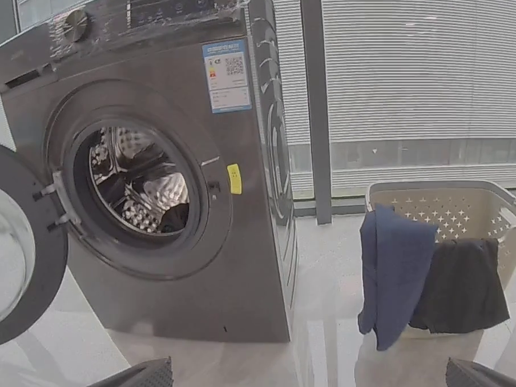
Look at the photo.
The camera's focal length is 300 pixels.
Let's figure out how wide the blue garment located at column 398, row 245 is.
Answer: 12.2 centimeters.
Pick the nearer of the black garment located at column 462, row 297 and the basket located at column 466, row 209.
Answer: The black garment.
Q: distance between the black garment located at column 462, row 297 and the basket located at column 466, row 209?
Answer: 30.9 centimeters.
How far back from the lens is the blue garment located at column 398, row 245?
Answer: 53.5 centimeters.
